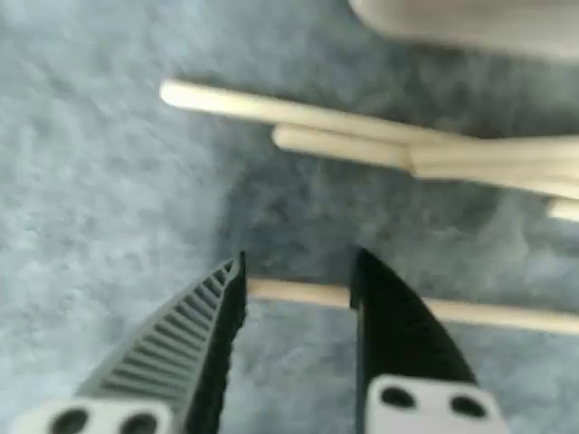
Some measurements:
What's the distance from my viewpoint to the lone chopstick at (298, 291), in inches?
roughly 4.8 inches
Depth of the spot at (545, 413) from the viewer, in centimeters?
roughly 14.8 centimeters
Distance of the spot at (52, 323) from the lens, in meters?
roughly 0.135 meters
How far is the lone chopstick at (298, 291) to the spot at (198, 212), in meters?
roughly 0.038 meters
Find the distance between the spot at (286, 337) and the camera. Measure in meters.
roughly 0.134 meters
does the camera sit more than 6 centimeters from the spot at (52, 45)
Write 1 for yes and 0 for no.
1
